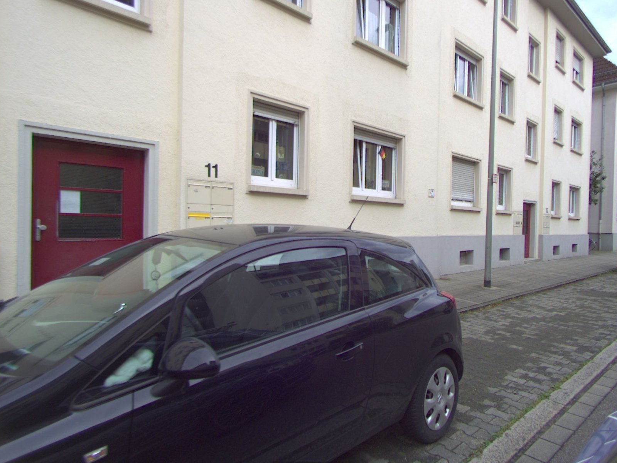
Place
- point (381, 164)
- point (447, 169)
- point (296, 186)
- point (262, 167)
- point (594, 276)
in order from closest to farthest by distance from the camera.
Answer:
point (262, 167) → point (296, 186) → point (381, 164) → point (447, 169) → point (594, 276)

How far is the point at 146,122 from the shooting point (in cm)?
525

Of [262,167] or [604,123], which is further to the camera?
[604,123]

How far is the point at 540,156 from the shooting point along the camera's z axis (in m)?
15.2

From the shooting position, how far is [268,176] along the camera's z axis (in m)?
6.58

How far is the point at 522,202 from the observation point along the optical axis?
45.3 feet

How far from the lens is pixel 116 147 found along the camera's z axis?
515cm

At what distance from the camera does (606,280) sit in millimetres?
11090

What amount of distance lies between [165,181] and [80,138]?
45.1 inches

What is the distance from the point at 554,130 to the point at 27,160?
58.7 feet

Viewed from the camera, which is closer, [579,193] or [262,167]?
[262,167]

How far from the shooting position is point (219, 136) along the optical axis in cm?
580

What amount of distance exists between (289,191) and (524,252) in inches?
435

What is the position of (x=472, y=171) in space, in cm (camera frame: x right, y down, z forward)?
(501, -177, 1165)

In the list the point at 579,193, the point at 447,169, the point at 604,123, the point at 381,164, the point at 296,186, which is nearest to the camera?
the point at 296,186

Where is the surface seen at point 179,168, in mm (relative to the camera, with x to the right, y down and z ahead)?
(-1856, -869, 5507)

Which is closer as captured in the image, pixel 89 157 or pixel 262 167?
pixel 89 157

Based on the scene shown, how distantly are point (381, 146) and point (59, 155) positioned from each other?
6.12 m

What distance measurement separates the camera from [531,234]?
15264mm

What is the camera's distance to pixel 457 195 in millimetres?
11122

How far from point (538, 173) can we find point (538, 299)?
30.2 ft

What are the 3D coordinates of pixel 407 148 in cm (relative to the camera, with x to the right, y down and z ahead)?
(230, -187, 887)

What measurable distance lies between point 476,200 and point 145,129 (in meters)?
9.93
